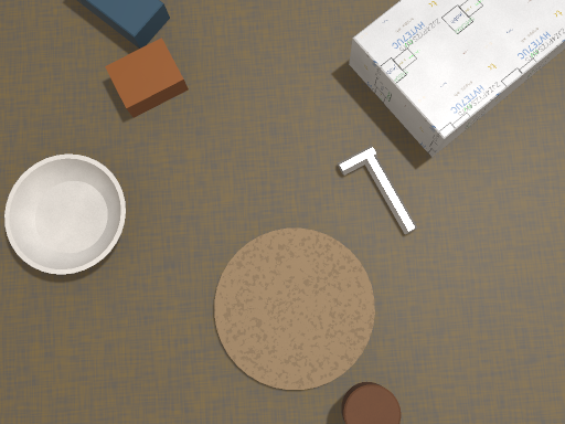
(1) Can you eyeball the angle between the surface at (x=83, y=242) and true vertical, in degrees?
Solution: Roughly 89°.
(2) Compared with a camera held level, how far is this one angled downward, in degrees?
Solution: Roughly 79°.
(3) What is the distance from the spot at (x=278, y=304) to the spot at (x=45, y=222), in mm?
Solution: Roughly 160 millimetres.
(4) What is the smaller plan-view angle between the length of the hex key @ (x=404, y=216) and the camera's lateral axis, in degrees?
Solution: Roughly 62°.
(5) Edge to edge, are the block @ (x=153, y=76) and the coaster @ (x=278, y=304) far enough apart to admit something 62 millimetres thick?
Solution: Yes.
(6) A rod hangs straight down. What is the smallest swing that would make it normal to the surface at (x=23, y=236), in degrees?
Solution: Roughly 47°.
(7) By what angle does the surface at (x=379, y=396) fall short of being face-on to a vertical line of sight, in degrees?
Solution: Roughly 0°.
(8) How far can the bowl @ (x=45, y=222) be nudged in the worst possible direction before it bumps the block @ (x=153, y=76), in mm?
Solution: Roughly 38 millimetres.
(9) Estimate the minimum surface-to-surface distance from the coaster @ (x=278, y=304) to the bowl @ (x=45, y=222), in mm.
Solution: Roughly 68 millimetres.
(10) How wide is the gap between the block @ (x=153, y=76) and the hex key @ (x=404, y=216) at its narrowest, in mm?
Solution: Roughly 112 millimetres.
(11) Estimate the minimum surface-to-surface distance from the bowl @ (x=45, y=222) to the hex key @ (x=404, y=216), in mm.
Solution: Roughly 137 millimetres.
